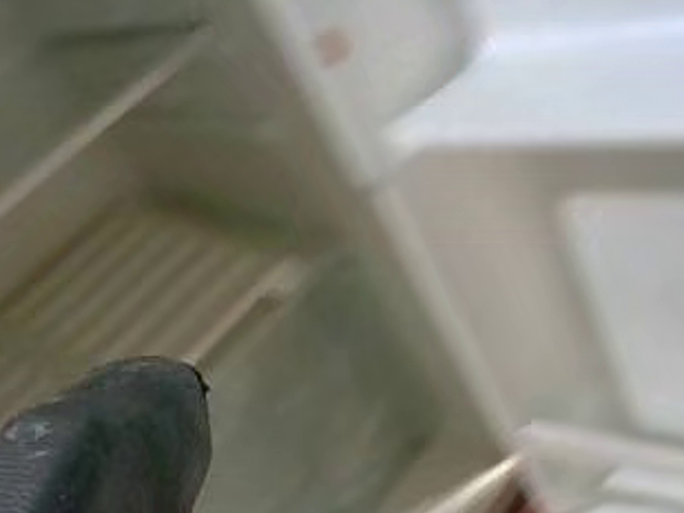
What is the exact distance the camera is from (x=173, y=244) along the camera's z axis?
0.748 meters

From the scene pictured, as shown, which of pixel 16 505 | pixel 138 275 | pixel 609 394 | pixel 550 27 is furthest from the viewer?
pixel 138 275

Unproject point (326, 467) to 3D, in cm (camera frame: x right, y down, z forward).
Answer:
(-1.2, 17.4, 73.0)

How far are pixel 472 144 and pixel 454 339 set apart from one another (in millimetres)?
125

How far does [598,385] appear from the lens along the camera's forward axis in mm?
559

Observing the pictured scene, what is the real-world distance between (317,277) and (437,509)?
23.2 cm

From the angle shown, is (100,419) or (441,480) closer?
(100,419)

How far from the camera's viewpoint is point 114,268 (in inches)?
29.95

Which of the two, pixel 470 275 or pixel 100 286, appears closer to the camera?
pixel 470 275

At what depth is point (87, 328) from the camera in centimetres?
71.0

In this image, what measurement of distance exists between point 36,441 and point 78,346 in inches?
25.61

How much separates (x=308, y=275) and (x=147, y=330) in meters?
0.126

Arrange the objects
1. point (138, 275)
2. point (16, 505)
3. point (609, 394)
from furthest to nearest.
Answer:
point (138, 275), point (609, 394), point (16, 505)

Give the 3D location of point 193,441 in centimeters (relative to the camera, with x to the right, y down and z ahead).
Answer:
(-1.6, 2.0, 9.9)

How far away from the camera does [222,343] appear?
0.640 metres

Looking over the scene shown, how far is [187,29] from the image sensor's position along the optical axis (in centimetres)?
60.0

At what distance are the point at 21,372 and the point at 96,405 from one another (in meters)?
0.669

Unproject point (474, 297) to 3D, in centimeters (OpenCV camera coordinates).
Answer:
(7.5, 2.3, 49.5)

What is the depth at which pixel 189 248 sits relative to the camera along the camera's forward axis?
73.5 centimetres

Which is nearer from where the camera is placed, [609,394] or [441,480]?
[609,394]

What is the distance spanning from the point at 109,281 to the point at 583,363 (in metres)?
0.393

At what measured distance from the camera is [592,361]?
0.555 meters

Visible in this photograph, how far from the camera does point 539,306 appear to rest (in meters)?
0.522
